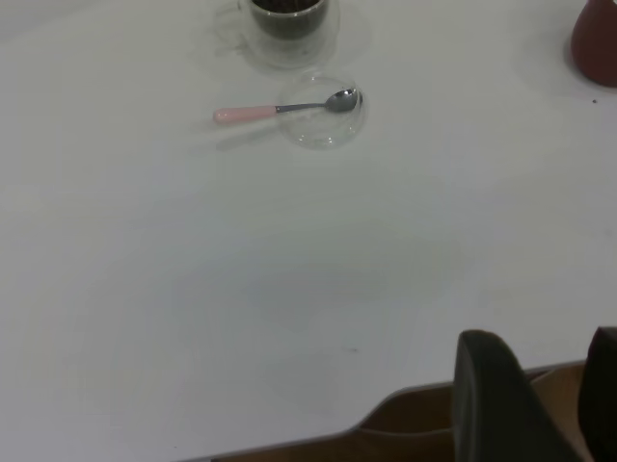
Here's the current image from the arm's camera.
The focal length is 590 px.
How far is point [428, 166] from where the picture was taken, in centimetres? Leave out the unit. -> 55.2
How far is point [442, 191] from where the picture was taken, in centimetres? Leave out the unit. -> 54.0
How far is point [482, 37] from where the picture was taken, in centimetres? Leave out the unit. -> 61.7
